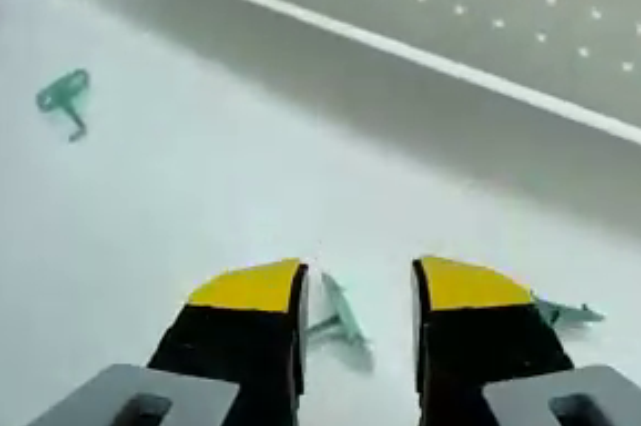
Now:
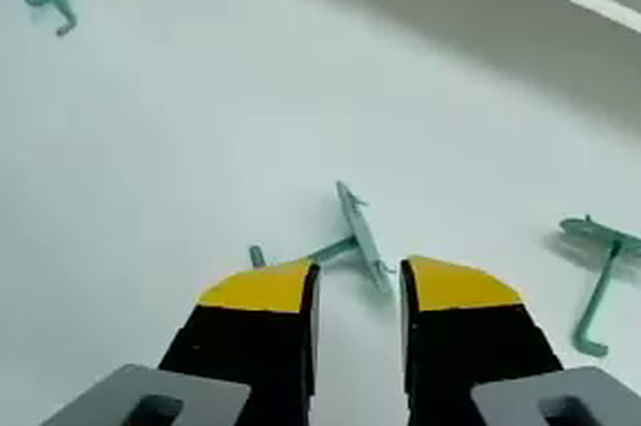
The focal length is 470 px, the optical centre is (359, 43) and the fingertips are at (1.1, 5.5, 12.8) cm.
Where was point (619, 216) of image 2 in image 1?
[564, 289]
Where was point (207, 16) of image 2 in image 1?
[203, 128]
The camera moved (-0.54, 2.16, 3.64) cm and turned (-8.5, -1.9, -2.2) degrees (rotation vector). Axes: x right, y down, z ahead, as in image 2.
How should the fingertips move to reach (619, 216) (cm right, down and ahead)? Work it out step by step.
Match in image 1: (564, 289)
Lens distortion: too large to triangulate
Estimated depth ~ 15.3 cm
Right of the camera ~ 10.1 cm
Down from the camera ~ 6.7 cm
Offset = (right, down, depth) - fingertips = (10.1, 6.7, 15.3) - (1.1, 5.5, 12.8) = (9.0, 1.2, 2.5) cm
Between the fingers? no
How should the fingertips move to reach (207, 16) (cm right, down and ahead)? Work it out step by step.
Match in image 1: (203, 128)
Lens distortion: too large to triangulate
Estimated depth ~ 23.5 cm
Right of the camera ~ -7.9 cm
Down from the camera ~ -1.4 cm
Offset = (right, down, depth) - fingertips = (-7.9, -1.4, 23.5) - (1.1, 5.5, 12.8) = (-9.0, -6.9, 10.7) cm
Between the fingers? no
